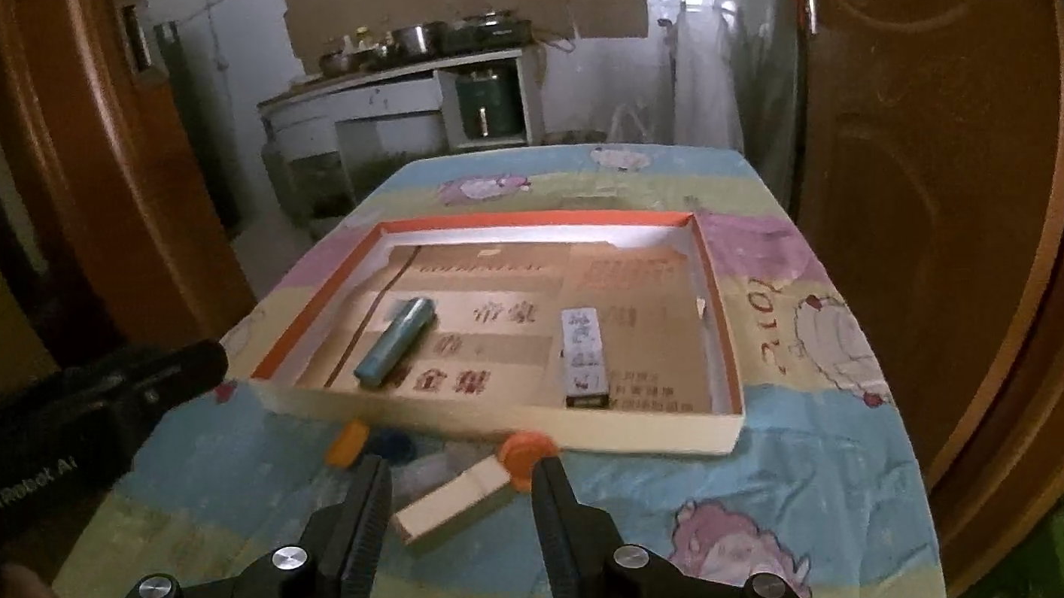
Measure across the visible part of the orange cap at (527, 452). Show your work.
Real size ≈ 2.7 cm
Opposite edges: (510, 475), (543, 433)
Size in pixels = √((543 - 510)² + (475 - 433)²) = 53 px
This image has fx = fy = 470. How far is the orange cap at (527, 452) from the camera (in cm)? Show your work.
Distance = focal length × real size / size in pixels = 470 × 2.7 / 53 = 23.9 cm
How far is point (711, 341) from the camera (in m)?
0.27
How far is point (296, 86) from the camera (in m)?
1.79
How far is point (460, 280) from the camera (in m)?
0.38
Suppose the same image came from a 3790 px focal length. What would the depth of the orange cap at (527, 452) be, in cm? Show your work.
Distance = focal length × real size / size in pixels = 3790 × 2.7 / 53 = 193.1 cm
